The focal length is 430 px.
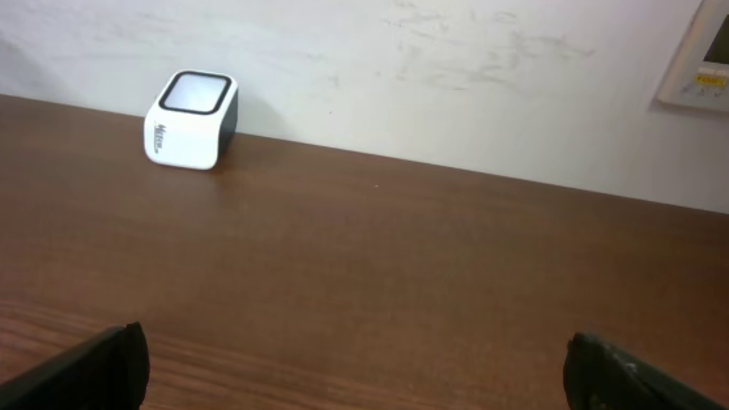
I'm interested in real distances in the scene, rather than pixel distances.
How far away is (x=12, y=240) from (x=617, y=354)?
0.455m

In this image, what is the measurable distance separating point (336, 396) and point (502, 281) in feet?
0.696

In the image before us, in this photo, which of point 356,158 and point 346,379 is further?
point 356,158

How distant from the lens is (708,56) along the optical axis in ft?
1.750

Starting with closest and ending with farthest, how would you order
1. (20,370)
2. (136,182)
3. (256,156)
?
(20,370) → (136,182) → (256,156)

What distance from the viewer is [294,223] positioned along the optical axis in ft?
1.478

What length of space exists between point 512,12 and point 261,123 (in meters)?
0.374

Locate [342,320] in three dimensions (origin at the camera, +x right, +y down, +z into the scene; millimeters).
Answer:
(-18, 93, 341)

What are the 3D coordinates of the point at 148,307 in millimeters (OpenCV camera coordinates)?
(-167, 79, 320)

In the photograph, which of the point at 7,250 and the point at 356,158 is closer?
the point at 7,250

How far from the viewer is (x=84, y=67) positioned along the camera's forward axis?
2.001ft

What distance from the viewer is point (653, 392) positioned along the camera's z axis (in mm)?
70

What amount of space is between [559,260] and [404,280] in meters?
0.188

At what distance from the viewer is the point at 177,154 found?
0.503 meters

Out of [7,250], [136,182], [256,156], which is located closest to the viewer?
[7,250]

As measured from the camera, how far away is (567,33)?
0.541m

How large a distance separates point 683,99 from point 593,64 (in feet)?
0.413

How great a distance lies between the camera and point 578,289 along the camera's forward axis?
42.9 centimetres

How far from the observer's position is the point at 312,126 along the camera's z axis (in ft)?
2.063

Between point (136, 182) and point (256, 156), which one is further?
point (256, 156)

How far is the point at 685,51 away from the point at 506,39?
215 millimetres

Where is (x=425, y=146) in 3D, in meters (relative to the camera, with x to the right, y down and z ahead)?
(0.089, -0.086, 0.631)

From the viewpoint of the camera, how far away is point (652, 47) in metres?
0.541
